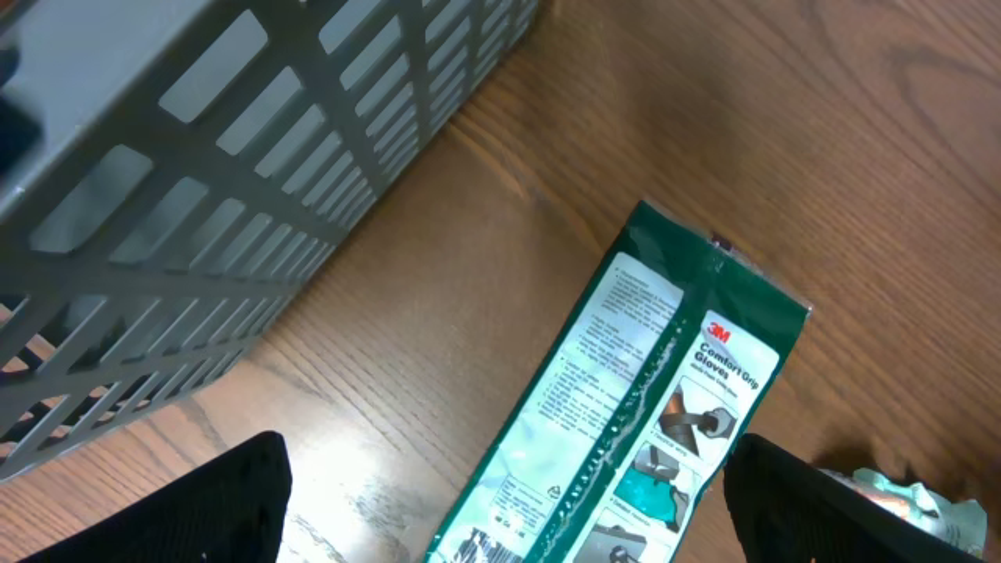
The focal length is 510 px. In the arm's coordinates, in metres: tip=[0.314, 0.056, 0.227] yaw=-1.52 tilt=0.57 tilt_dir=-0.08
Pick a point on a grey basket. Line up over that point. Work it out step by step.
Grey basket: at (182, 205)
Spot straight below the gripper: (473, 375)
Gap right in the image: about -0.077 m
Gap up in the image: about 0.055 m
Image right, in the arm's axes = (cos(yaw), sin(yaw)) = (cos(-1.52), sin(-1.52)) = (0.051, -0.999)
Image up, in the arm's axes = (-sin(yaw), cos(yaw)) = (0.999, 0.051)
Move = gap right * image right + gap up * image up = -0.077 * (0.051, -0.999) + 0.055 * (0.999, 0.051) = (0.051, 0.080) m
Goal = tip + move = (0.314, 0.056) + (0.051, 0.080) = (0.365, 0.136) m
Distance to move = sqrt(0.051^2 + 0.080^2) = 0.095 m
Lined up before moving (within 0.02 m)? 0.095 >= 0.02, so no
